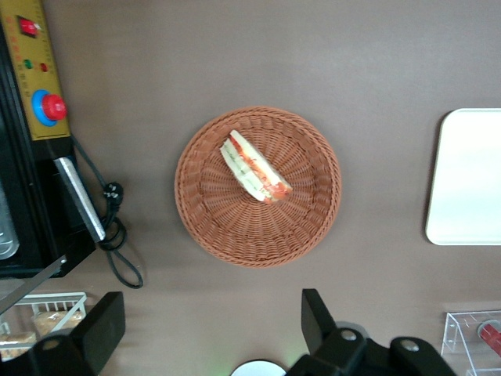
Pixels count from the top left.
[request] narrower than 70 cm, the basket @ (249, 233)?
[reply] Yes
